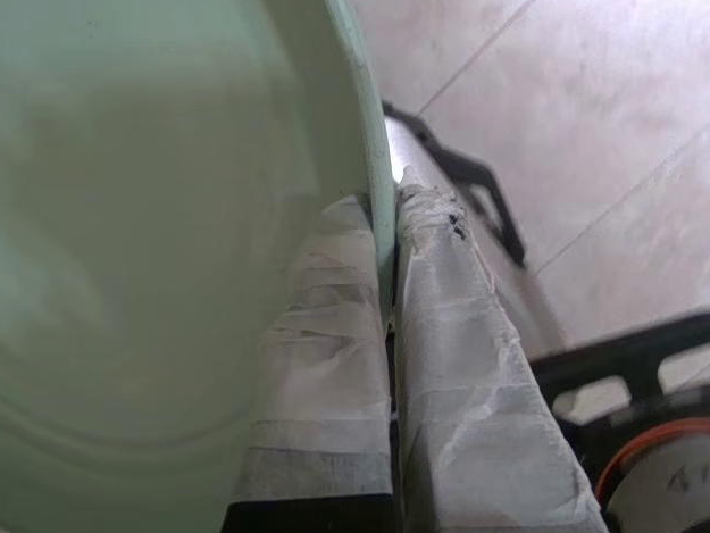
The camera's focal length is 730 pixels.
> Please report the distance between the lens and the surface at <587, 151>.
1.167 meters.
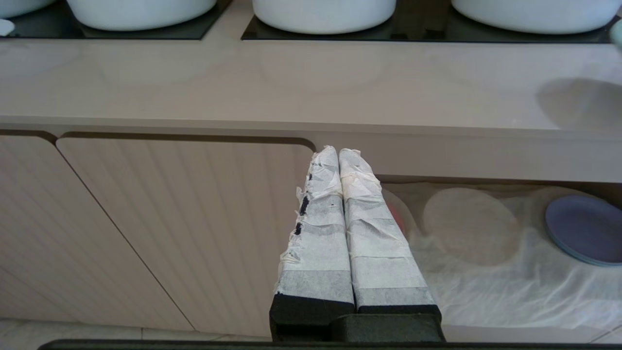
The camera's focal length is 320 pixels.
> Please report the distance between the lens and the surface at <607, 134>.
0.407 meters.
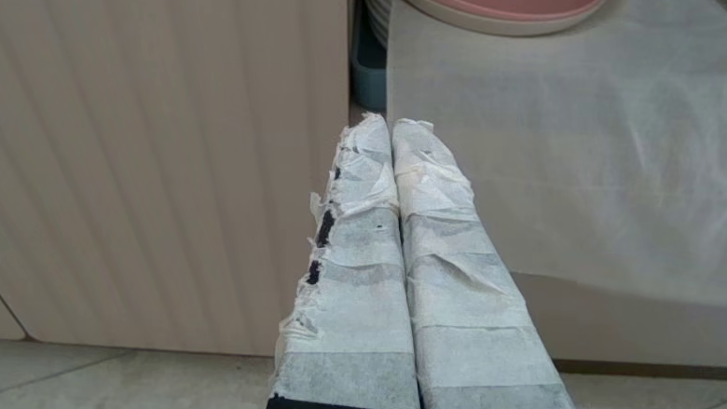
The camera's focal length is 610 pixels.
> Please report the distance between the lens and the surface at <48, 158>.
0.490 meters.
